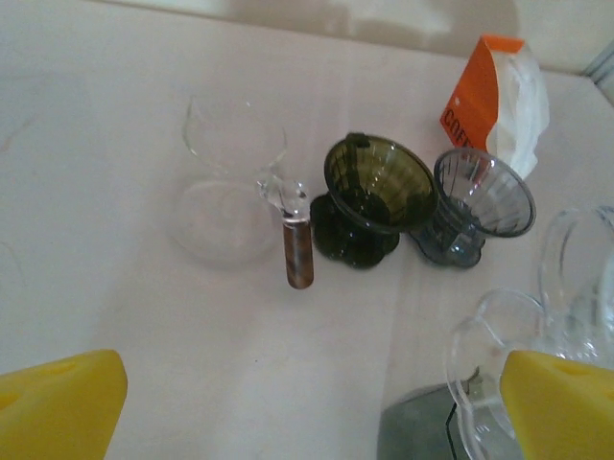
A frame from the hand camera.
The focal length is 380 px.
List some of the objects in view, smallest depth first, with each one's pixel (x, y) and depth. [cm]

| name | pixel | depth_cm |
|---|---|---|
| clear glass cup | [221, 217] | 36.1 |
| clear glass cup | [505, 321] | 37.8 |
| green glass cup | [379, 191] | 38.0 |

